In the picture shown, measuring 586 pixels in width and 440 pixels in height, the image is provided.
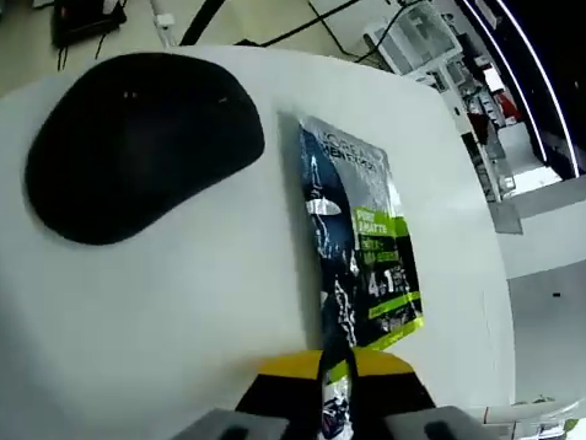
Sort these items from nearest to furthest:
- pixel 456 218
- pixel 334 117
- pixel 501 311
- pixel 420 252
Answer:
pixel 334 117 < pixel 420 252 < pixel 456 218 < pixel 501 311

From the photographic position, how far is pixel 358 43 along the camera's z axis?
1884 mm

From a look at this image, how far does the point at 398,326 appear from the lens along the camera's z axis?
0.151 meters

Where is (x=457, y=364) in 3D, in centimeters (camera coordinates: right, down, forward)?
(18.5, 16.6, 21.9)

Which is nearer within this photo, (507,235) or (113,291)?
(113,291)

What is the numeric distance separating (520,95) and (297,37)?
4.723 meters

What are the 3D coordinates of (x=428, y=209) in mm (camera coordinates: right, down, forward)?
(146, -13, 254)

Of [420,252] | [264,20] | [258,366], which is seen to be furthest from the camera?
[264,20]

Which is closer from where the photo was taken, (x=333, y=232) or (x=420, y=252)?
(x=333, y=232)

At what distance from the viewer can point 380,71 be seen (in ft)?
0.978

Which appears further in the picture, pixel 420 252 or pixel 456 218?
pixel 456 218

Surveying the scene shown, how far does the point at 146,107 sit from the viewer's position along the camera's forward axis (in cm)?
7.0

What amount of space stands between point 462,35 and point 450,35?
3.814m

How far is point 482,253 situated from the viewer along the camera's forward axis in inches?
17.25

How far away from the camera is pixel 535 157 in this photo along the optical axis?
349.9 cm

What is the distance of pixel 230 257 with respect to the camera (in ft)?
0.326

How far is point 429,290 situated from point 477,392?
0.889 ft

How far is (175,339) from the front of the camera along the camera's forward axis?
7.6 centimetres

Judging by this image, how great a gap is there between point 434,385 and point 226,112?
0.257 m

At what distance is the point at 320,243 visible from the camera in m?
0.125

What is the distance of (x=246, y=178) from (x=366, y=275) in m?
0.085

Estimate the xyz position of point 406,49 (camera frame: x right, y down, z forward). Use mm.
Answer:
(699, -1140, 1320)

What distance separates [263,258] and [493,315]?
58.8 cm
